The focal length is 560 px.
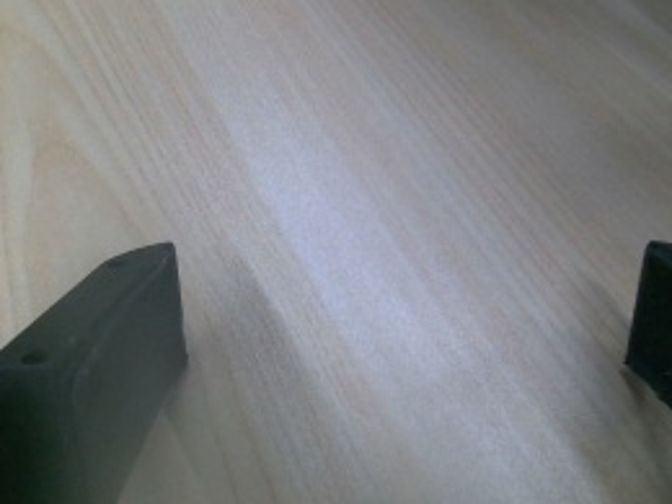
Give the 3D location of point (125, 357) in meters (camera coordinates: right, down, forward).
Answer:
(-0.027, 0.013, 0.072)

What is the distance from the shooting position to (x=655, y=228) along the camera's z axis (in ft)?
0.364

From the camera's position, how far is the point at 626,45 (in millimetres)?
134

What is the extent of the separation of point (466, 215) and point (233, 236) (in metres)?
0.048

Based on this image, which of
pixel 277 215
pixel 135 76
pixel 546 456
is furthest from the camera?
pixel 135 76

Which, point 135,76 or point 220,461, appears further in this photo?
point 135,76

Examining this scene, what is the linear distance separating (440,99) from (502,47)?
0.076 ft

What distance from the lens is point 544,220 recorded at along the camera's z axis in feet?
0.371

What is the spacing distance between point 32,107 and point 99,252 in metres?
0.046

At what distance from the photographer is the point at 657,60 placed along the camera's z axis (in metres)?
0.131

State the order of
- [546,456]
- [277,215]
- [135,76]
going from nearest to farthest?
1. [546,456]
2. [277,215]
3. [135,76]

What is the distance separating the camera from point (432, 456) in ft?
0.308

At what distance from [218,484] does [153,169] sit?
67 millimetres

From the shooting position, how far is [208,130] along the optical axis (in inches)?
5.06

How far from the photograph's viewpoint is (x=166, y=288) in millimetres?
84

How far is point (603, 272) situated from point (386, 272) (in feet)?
0.138

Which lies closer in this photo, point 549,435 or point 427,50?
point 549,435

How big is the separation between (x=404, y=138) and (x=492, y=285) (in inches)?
1.54

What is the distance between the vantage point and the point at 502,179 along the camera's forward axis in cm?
11.8

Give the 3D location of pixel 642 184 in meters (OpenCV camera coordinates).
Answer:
(0.065, -0.014, 0.116)

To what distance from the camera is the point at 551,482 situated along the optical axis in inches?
3.58

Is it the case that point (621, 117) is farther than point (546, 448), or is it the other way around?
point (621, 117)

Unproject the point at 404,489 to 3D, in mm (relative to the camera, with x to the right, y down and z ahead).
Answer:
(11, 39, 92)
